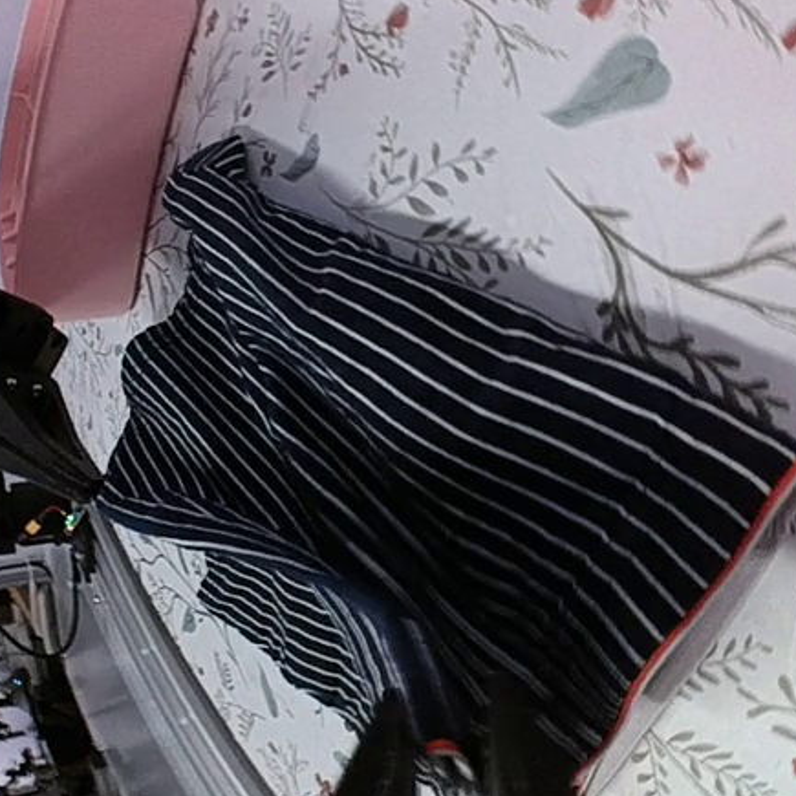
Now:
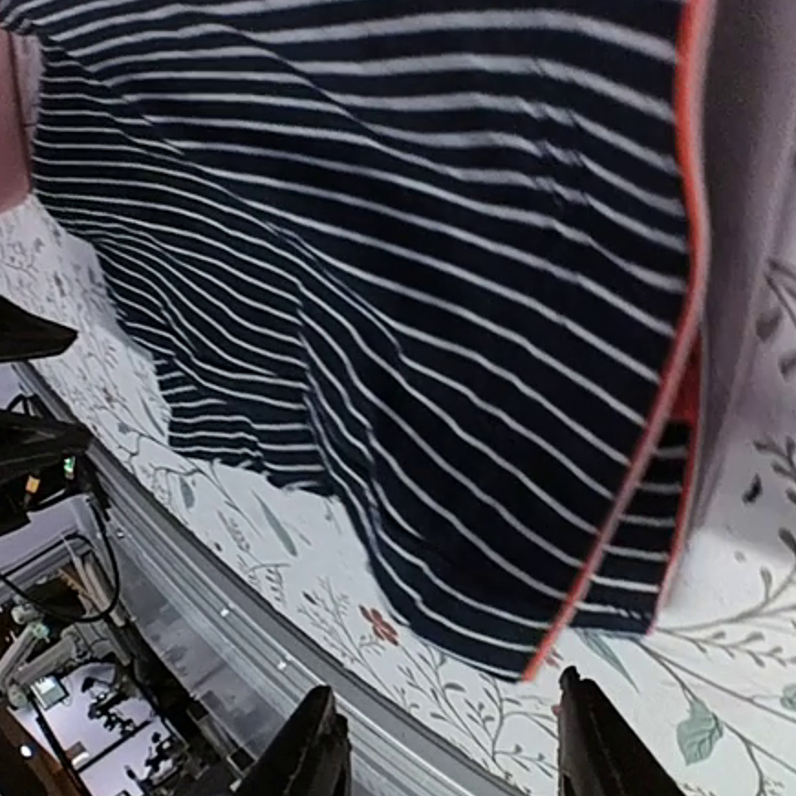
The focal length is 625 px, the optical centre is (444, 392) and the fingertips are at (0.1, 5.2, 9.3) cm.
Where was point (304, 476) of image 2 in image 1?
[315, 689]
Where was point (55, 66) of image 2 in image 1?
[200, 286]
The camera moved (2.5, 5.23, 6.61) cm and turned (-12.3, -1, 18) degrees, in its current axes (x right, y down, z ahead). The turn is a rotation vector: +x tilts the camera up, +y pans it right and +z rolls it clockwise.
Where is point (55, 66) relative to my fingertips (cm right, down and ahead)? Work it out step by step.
Match in image 1: (200, 286)
Lens distortion: too large to triangulate
Depth ≈ 18.0 cm
Right of the camera ≈ -14.5 cm
Down from the camera ≈ -12.1 cm
From the fingertips = (right, down, depth) − fingertips = (-14.5, -12.1, 18.0) − (0.1, 5.2, 9.3) = (-14.6, -17.3, 8.7) cm
Between the fingers? no
